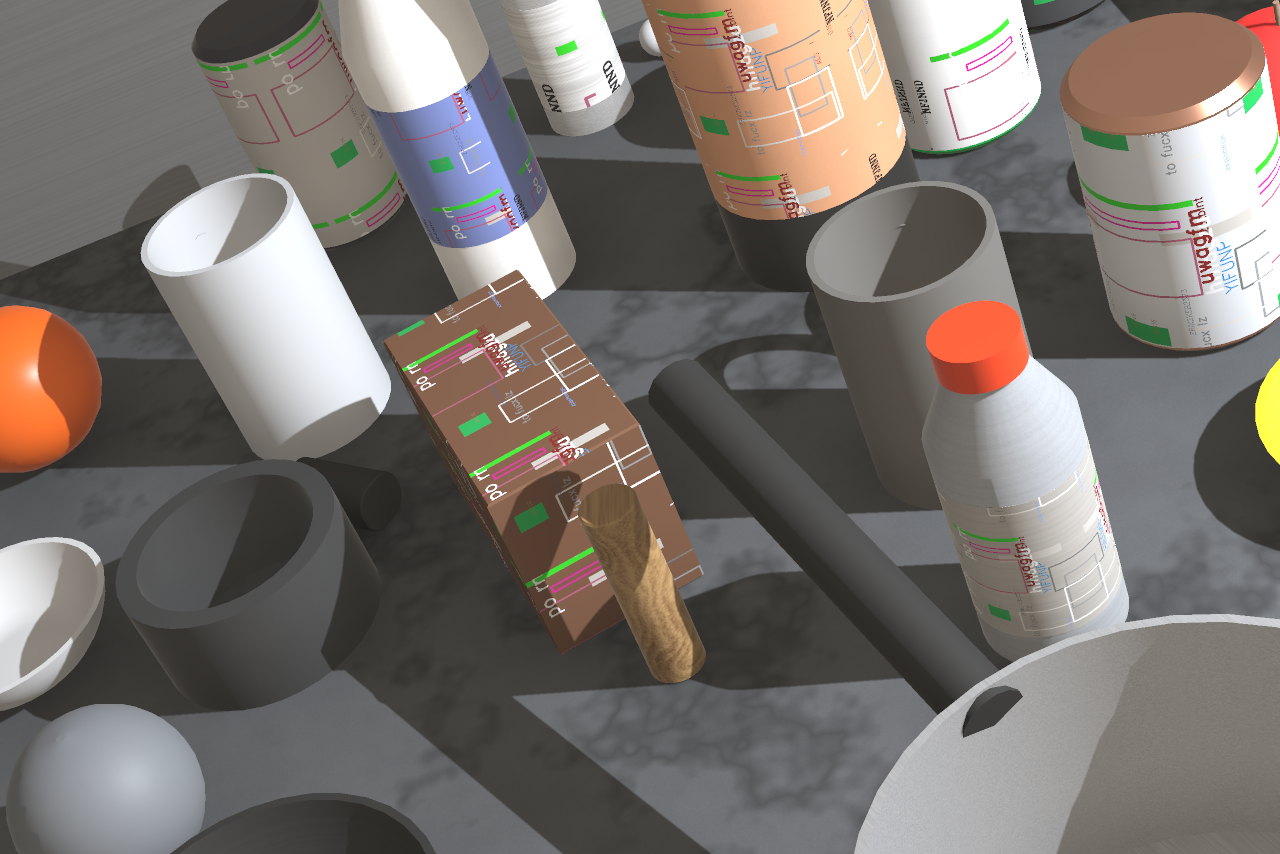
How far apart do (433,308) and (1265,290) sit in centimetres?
39.5

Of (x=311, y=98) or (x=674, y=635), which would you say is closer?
(x=674, y=635)

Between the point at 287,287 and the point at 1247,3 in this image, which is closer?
the point at 287,287

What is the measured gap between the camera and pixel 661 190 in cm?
104.2

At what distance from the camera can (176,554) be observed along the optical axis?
2.929 ft

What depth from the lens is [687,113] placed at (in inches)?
35.90

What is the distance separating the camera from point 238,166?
4.566 ft

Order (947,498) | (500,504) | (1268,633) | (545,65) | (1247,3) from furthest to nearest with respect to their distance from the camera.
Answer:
(545,65), (1247,3), (500,504), (947,498), (1268,633)

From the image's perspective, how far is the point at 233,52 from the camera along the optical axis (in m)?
1.02

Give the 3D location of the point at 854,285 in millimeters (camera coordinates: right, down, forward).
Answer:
(80, -53, 814)

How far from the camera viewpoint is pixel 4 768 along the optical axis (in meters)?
0.88

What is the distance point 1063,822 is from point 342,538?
12.84 inches

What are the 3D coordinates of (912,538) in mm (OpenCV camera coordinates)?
(101, 41, 807)

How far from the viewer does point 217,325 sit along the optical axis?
922 millimetres

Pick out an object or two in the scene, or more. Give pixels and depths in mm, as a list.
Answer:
- box (534, 447): 790 mm
- mug (267, 316): 922 mm

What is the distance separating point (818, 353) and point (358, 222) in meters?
0.29

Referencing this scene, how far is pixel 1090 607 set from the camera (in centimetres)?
72.5

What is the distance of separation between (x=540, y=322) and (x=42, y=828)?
0.26 metres
